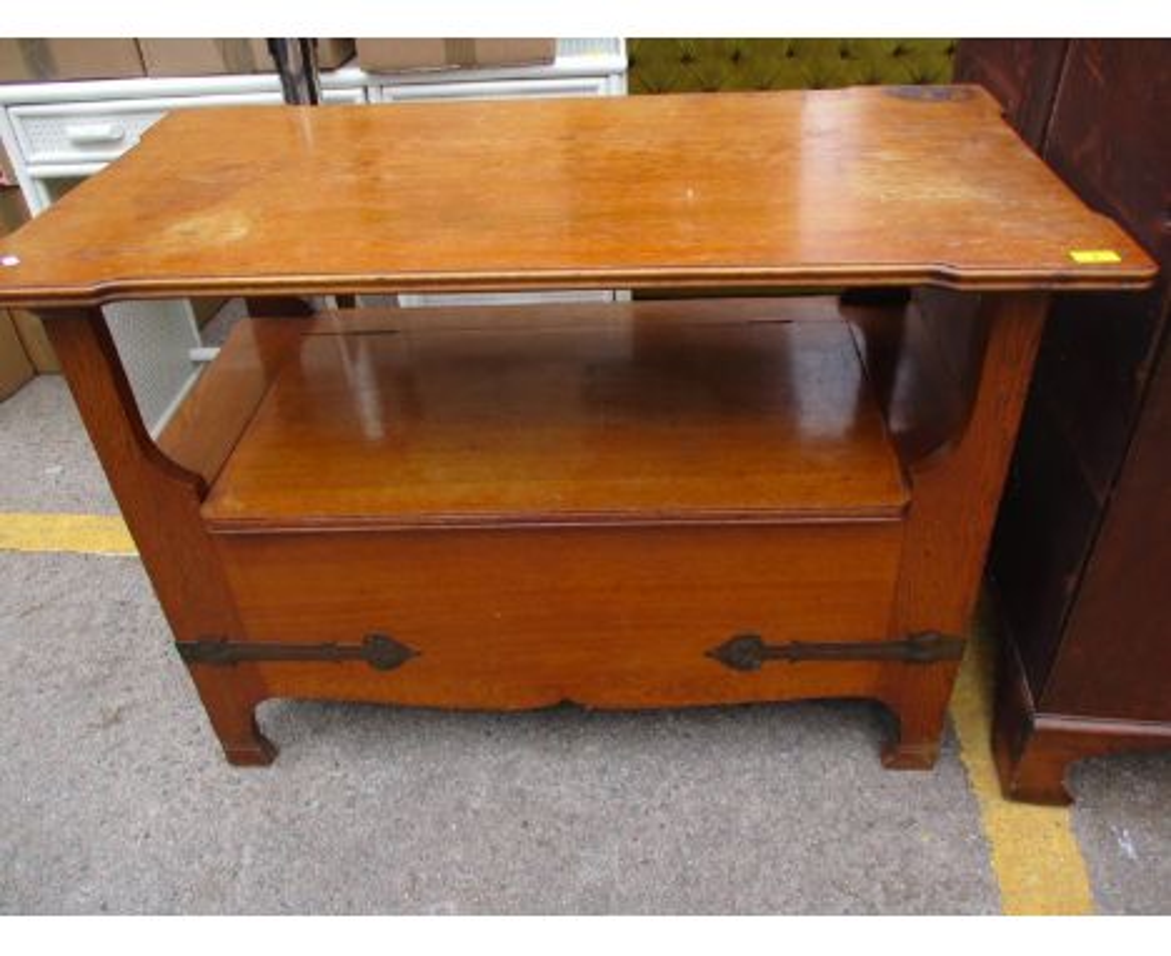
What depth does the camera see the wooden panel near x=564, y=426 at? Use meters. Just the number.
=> 1.87
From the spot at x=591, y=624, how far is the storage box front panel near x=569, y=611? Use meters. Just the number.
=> 0.04
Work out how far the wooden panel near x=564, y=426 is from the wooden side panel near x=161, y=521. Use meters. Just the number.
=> 0.53
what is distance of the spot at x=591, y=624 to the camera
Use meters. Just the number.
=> 1.85
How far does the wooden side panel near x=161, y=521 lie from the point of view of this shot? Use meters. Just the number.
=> 1.77
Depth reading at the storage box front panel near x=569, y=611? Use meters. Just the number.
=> 1.83
